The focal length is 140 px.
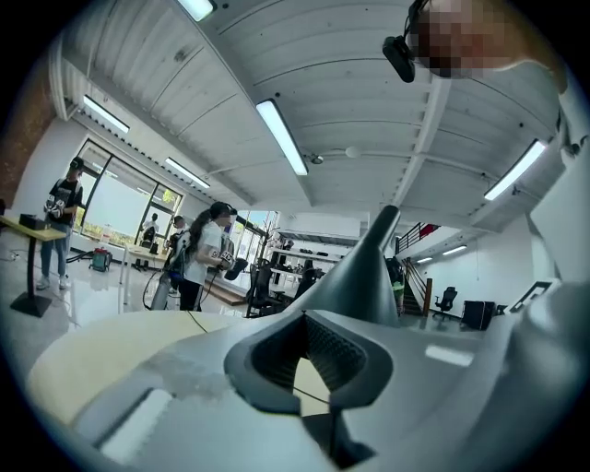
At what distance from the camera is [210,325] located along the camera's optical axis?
46.6 centimetres

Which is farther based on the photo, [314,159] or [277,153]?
[277,153]

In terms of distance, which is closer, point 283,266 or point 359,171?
point 359,171

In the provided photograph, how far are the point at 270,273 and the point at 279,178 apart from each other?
5.531ft

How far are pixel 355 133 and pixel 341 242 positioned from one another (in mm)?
1714

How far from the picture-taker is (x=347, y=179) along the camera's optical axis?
2.074m

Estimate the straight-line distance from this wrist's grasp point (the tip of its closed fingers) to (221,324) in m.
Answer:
0.613

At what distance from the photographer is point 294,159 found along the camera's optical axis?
151.7cm

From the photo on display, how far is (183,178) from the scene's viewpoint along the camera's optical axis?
9.444 feet

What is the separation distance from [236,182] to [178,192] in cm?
199.9

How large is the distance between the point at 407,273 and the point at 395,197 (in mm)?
4240

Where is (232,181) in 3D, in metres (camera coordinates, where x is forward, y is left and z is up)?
(2.752, 1.405, 1.270)

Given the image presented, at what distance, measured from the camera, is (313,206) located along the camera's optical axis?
9.635 ft

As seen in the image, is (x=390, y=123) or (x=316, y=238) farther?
(x=316, y=238)

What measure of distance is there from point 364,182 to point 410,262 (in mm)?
4844

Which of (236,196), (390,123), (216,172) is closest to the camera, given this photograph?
(390,123)

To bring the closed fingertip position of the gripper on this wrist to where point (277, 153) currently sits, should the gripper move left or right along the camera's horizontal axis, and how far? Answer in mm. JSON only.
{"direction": "left", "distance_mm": 302}

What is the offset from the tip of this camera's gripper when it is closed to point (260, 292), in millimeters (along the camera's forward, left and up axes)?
(1747, 525, -707)

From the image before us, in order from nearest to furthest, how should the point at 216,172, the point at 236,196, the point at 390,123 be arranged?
the point at 390,123, the point at 216,172, the point at 236,196

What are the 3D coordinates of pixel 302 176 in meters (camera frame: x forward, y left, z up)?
(2.247, -0.099, 1.069)

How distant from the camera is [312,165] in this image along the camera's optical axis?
1.946 meters

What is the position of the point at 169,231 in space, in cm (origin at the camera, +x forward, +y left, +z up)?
(304.3, 353.7, 20.0)

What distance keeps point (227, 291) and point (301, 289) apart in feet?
7.452

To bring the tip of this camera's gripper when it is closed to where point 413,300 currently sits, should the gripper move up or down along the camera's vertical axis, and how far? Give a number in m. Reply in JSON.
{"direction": "down", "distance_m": 1.903}

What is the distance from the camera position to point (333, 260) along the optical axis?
2.337 meters

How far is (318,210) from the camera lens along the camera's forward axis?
295.5cm

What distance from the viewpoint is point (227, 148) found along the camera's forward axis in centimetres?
183.7
